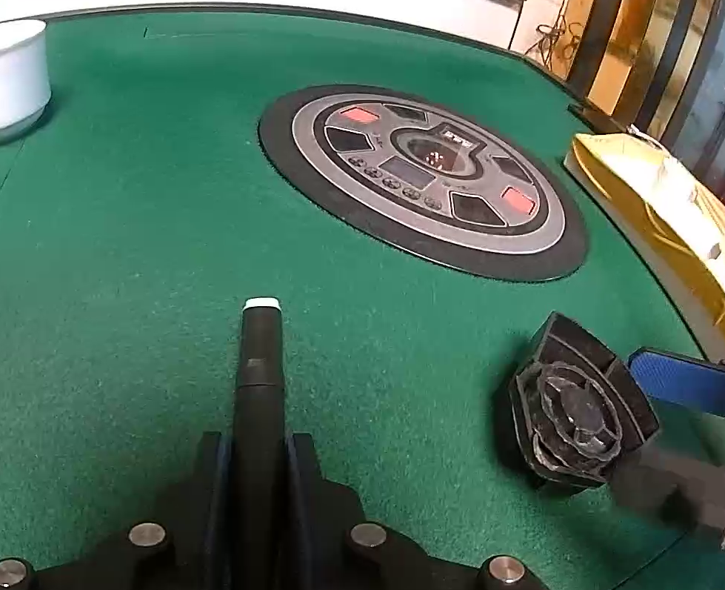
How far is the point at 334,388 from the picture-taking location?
14.8 centimetres

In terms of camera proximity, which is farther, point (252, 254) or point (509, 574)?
point (252, 254)

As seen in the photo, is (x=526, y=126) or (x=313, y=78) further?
(x=526, y=126)

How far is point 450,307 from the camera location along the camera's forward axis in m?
0.191

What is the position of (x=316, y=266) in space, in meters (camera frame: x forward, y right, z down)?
(0.186, -0.019, -0.012)

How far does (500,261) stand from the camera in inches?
8.80

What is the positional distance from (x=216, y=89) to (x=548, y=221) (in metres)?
0.243

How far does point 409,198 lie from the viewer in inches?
9.43

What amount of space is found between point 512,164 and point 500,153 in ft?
0.053

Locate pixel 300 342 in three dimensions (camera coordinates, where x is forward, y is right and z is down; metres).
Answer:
(0.157, -0.021, 0.016)

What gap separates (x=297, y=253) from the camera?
0.188 metres

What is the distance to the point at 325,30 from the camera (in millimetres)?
493

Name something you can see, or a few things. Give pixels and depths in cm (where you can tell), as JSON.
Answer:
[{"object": "green table", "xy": [89, 287], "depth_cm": 14.7}, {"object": "yellow tray", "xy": [666, 228]}, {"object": "round grey control panel", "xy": [423, 184], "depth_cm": 25.4}, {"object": "slim black stick", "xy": [261, 362], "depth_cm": 12.8}]

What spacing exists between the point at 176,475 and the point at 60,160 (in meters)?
0.186

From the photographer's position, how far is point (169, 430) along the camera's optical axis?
12.1 centimetres

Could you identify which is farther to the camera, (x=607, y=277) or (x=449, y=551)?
(x=607, y=277)

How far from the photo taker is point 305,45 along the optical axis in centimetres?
42.4
